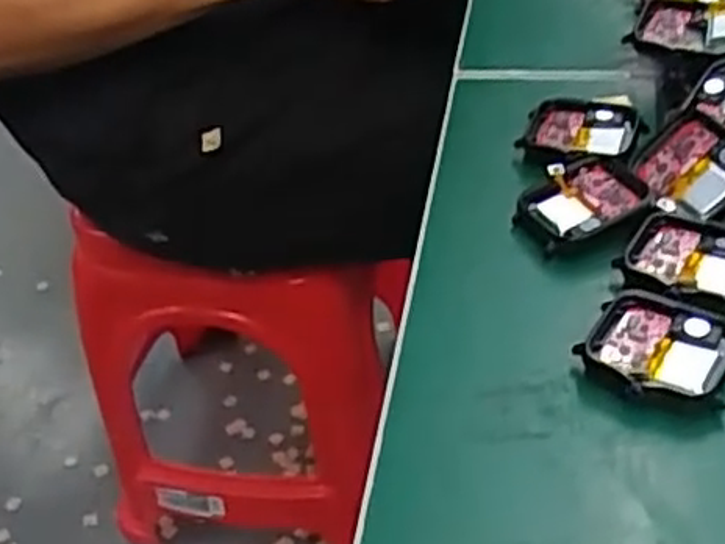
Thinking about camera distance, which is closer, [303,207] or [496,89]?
[496,89]

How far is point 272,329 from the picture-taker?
87.6 cm

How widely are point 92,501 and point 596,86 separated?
3.056 ft

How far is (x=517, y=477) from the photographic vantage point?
0.967ft

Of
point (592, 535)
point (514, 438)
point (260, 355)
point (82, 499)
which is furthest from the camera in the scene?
point (260, 355)

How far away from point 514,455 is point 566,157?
0.138 metres

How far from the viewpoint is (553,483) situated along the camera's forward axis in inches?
11.50

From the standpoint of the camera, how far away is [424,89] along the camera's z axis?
2.365ft

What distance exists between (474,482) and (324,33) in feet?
1.607

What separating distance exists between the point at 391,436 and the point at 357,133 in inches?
18.12

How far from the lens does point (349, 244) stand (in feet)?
2.649

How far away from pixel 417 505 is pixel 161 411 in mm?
1034

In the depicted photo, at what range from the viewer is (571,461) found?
0.978ft

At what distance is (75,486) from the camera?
1216mm

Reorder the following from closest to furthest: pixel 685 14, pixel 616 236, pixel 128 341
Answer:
1. pixel 616 236
2. pixel 685 14
3. pixel 128 341

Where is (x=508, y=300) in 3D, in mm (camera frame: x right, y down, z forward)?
(52, 10, 352)

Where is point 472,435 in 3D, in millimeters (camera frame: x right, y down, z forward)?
(34, 51, 310)

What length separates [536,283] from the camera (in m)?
0.355

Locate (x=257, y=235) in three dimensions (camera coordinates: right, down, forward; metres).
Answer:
(-0.083, -0.029, 0.794)

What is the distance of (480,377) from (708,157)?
124mm

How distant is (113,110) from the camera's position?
28.80 inches

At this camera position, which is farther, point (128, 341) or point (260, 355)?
point (260, 355)

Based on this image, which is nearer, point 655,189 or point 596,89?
point 655,189
